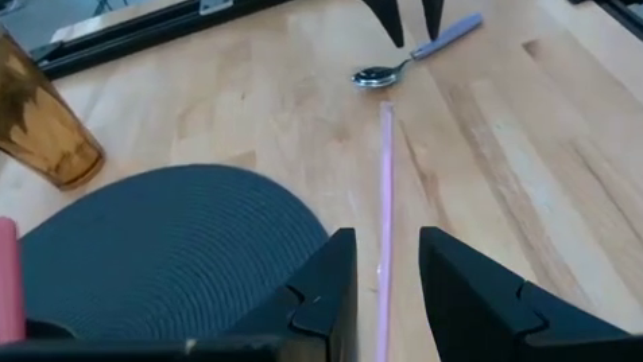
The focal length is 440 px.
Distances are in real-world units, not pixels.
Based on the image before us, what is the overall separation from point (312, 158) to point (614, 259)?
0.25m

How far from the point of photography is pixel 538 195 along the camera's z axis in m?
0.31

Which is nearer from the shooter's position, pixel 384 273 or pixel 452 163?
pixel 384 273

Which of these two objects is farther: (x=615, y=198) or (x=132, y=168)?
(x=132, y=168)

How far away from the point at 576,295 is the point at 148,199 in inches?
14.35

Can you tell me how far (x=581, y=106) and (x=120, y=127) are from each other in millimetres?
490

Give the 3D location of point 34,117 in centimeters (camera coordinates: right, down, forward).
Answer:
(-27.0, -6.0, 42.0)

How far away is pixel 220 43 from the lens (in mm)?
588

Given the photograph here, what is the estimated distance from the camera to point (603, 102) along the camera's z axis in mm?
346

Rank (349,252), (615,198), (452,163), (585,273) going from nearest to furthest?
(349,252), (585,273), (615,198), (452,163)

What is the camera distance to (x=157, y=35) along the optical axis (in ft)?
2.07

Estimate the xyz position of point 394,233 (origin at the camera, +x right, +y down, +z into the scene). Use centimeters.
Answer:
(5.5, 4.0, 32.9)

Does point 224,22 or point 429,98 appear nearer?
point 429,98

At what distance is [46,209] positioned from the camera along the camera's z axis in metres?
0.47

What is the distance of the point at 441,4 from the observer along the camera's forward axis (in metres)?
0.40

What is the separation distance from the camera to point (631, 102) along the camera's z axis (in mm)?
338

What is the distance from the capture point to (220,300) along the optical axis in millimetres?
333

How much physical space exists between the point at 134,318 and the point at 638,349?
365 mm

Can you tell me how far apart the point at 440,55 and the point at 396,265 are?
0.793 feet

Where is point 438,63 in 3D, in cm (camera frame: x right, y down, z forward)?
(12.0, -12.0, 43.6)

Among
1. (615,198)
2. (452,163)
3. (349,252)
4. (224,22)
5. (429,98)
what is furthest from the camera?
(224,22)

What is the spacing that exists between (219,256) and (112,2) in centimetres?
329.9

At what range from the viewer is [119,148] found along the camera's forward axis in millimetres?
501
